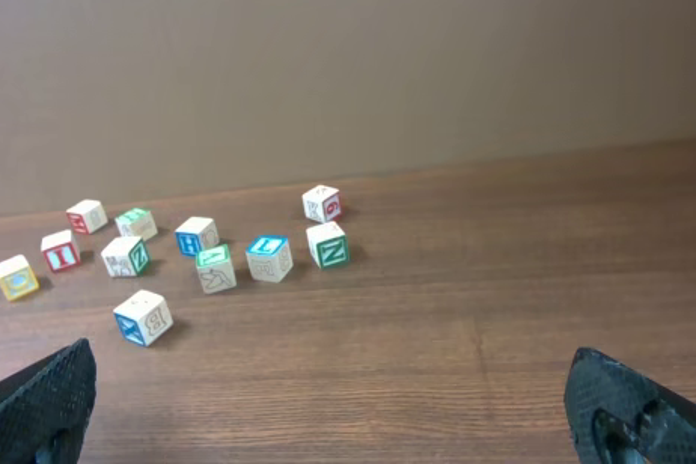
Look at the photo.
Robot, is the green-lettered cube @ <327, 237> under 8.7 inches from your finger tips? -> No.
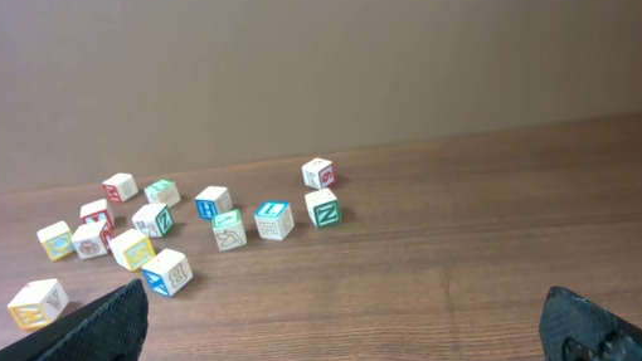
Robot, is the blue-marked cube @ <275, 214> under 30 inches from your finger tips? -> Yes.
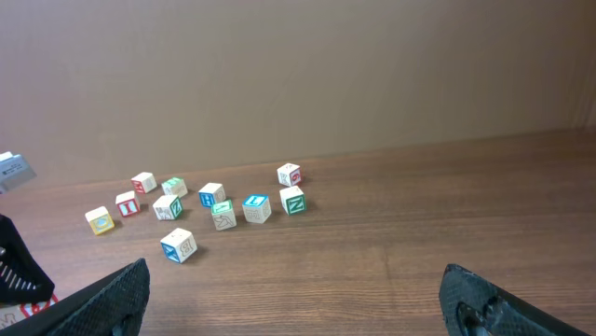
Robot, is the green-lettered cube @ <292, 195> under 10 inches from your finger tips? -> No.
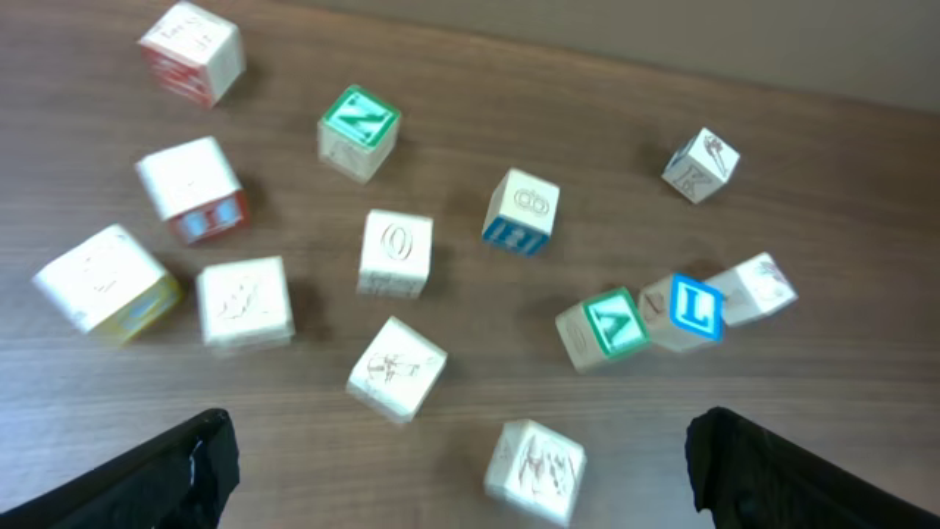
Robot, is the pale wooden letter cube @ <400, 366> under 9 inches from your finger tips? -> Yes.
